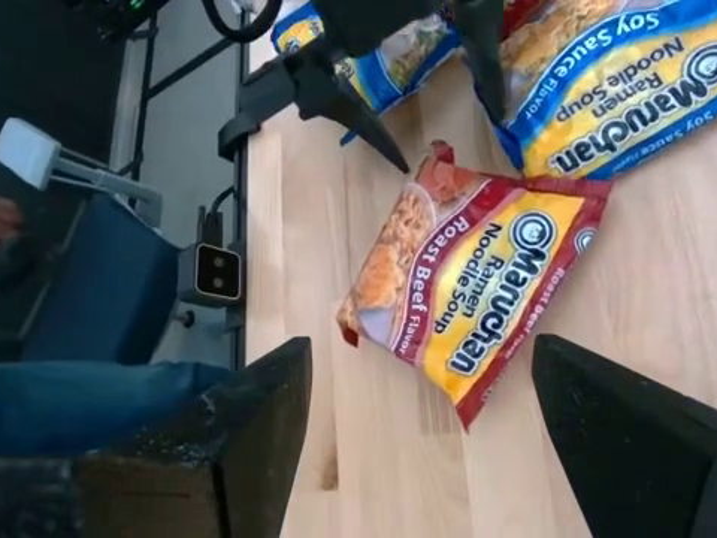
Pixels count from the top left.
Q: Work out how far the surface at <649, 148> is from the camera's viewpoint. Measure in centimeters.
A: about 25 cm
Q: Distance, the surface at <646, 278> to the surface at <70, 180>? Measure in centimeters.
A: about 126 cm
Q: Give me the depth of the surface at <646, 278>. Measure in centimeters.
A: about 24 cm
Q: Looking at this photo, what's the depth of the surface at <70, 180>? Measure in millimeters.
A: about 1160 mm
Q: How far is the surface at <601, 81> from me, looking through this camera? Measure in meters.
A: about 0.25 m
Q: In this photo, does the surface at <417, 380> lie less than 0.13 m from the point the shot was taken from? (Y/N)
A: N
